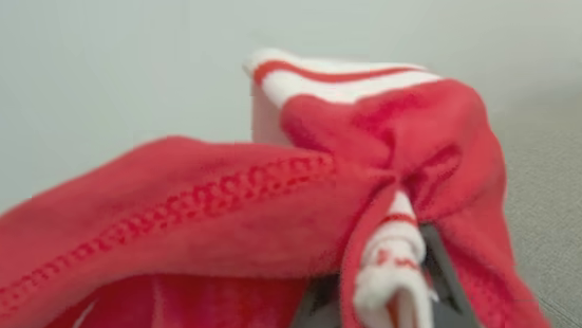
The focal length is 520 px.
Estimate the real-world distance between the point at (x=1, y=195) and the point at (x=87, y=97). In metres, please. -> I'd say 0.15 metres.
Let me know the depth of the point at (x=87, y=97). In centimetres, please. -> It's roughly 66 centimetres from the lens.
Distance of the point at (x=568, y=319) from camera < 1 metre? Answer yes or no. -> Yes.
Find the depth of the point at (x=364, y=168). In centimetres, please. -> About 9 centimetres from the camera.
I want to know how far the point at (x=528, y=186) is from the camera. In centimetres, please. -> The depth is 55 centimetres.
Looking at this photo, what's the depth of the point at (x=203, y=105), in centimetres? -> Estimated at 74 centimetres.
